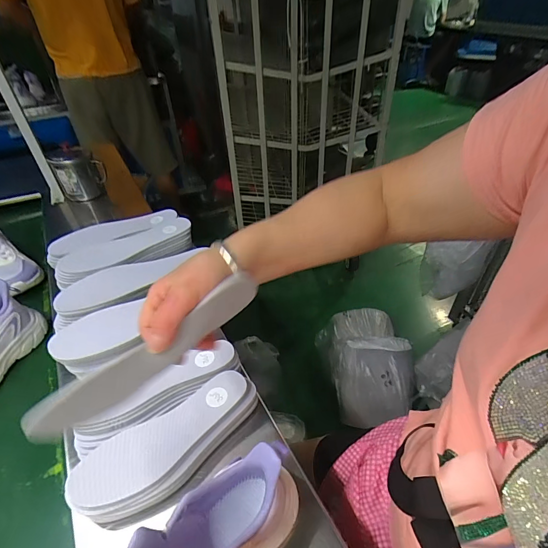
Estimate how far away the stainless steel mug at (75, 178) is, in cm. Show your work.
Endpoints: (66, 147), (92, 200)
True span: about 15.1 cm
Span in the image = sqrt((92 - 66)^2 + (200 - 147)^2) = 59 px
Focal length: about 350 px
Distance = focal length * true span / span in the image = 350 * 15.1 / 59 = 89.6 cm
